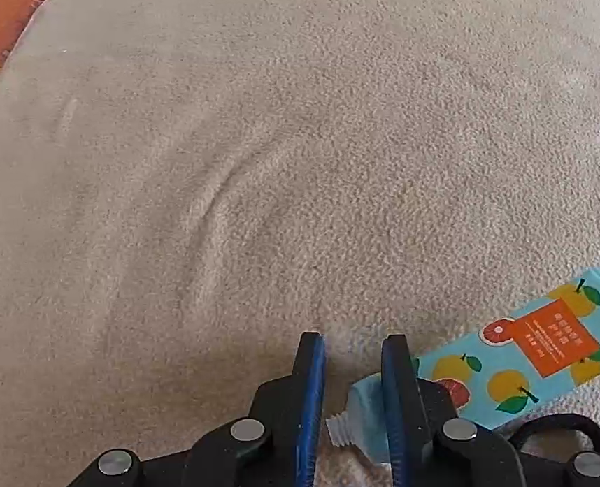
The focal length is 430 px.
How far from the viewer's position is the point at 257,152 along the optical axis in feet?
0.52

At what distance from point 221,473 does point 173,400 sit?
5.8cm

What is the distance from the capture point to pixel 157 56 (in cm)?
18.3

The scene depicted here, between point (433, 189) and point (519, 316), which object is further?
point (433, 189)

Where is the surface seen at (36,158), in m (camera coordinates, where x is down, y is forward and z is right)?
(-0.035, 0.157, -0.114)

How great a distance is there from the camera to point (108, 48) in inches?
7.34

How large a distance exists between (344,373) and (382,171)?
0.07m

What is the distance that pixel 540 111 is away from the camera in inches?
6.96

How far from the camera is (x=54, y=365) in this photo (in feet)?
0.40

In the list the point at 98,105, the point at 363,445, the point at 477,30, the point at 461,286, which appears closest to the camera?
the point at 363,445

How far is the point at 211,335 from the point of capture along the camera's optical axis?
12.7 centimetres

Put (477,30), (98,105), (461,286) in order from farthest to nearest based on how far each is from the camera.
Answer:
(477,30) → (98,105) → (461,286)

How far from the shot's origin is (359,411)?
112 millimetres

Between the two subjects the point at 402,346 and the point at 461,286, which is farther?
the point at 461,286

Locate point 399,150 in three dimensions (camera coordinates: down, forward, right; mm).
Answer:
(-36, 160, 38)

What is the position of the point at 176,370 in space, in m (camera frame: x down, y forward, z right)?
(0.038, 0.122, -0.038)

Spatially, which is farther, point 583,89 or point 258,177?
point 583,89

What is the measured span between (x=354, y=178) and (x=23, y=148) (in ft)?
0.47

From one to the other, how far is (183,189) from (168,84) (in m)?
0.06

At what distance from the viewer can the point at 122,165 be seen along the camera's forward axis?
155 millimetres

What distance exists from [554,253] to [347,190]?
8.3 cm

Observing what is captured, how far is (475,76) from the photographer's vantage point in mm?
183

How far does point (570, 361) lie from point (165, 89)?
7.34 inches
